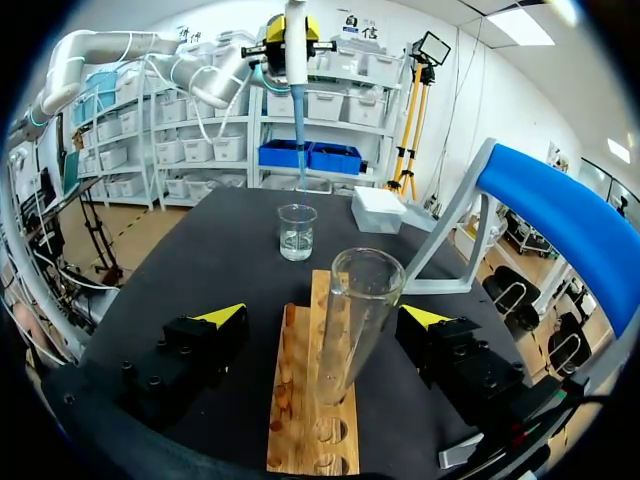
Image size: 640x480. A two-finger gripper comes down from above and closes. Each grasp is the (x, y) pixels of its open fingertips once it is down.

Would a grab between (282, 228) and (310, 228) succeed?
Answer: No

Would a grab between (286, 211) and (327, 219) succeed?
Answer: No

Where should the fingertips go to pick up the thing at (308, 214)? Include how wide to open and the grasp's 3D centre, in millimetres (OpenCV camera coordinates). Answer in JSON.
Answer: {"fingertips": [[271, 227], [321, 229]], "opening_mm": 86, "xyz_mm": [-48, -10, 361]}

